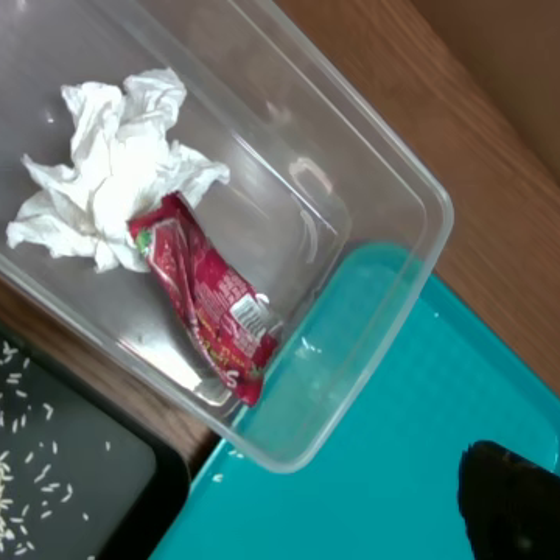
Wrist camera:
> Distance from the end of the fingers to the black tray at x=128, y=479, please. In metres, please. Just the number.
0.246
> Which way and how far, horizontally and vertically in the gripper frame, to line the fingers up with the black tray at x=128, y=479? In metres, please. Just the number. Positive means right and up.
-0.058, -0.179
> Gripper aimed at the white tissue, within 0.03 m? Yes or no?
no
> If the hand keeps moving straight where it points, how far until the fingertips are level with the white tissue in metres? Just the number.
0.203
